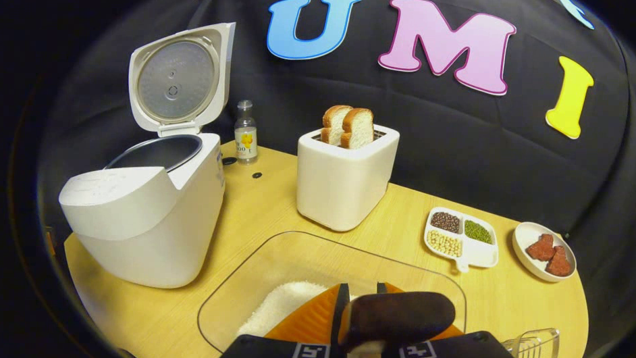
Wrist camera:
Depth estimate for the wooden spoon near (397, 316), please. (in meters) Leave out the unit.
0.055
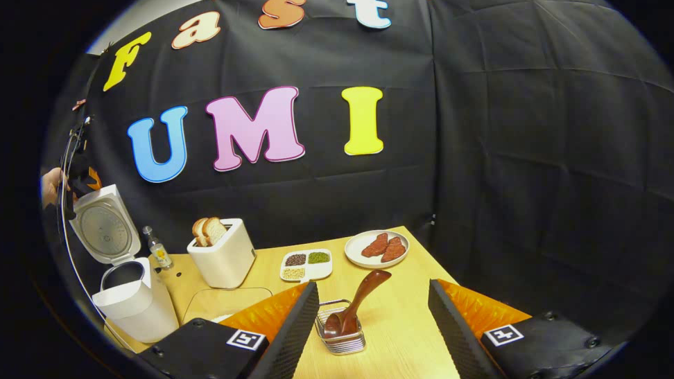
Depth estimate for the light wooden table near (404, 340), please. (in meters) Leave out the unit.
0.319
